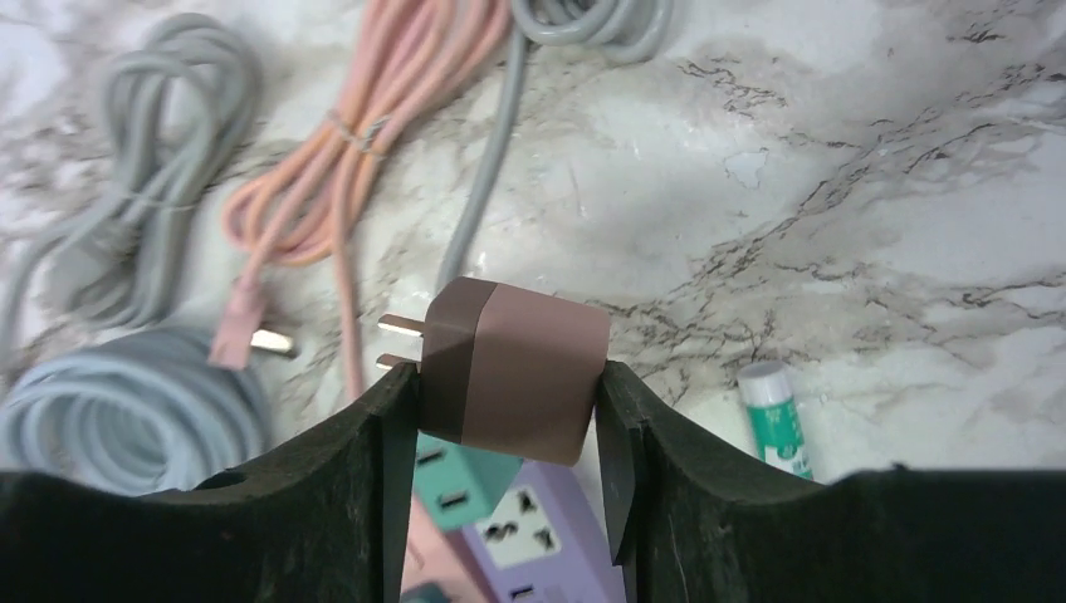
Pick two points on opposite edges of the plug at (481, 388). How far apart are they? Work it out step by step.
True span ≈ 4.2 cm
Edge pixels: (469, 444), (505, 285)
Span in pixels = √((505 − 469)² + (444 − 285)²) = 163 px
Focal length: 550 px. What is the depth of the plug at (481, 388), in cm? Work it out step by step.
Distance from the camera = focal length × true span / span in pixels = 550 × 4.2 / 163 = 14.2 cm
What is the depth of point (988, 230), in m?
0.199
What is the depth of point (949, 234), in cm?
20.2
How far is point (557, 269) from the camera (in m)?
0.240
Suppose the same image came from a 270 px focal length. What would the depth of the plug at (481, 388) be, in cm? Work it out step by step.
Distance from the camera = focal length × true span / span in pixels = 270 × 4.2 / 163 = 7.0 cm
